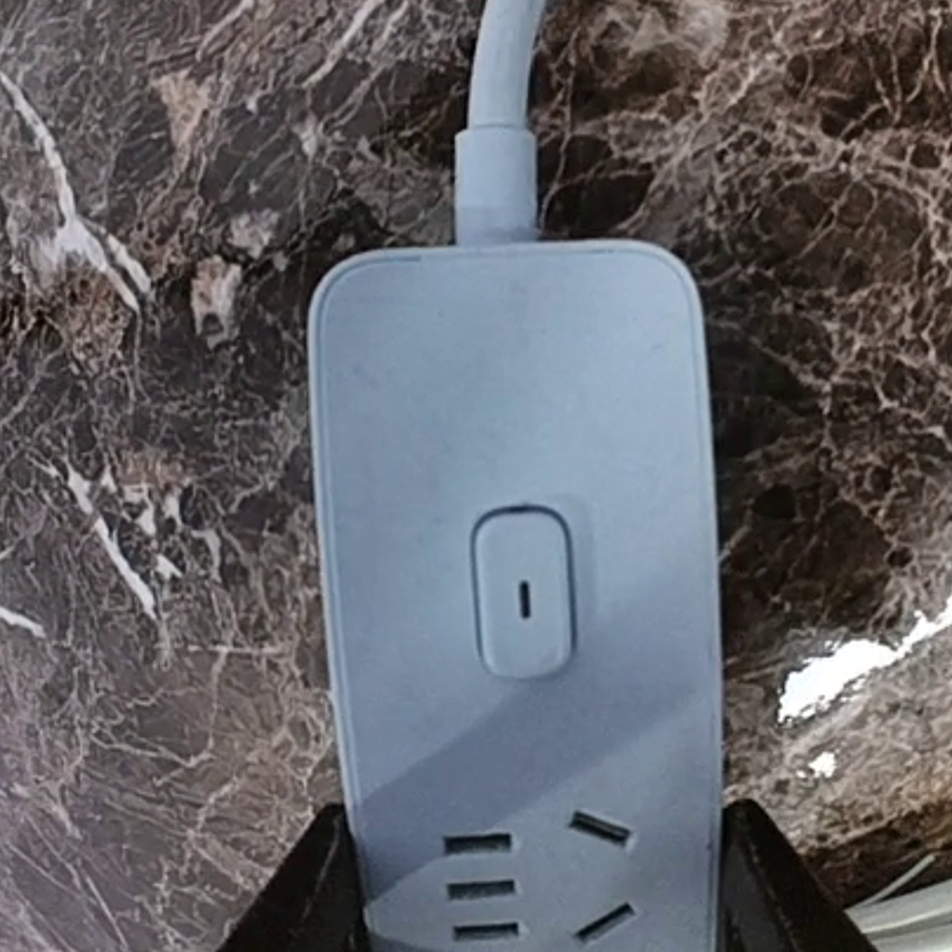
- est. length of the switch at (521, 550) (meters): 0.018
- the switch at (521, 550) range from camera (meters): 0.083
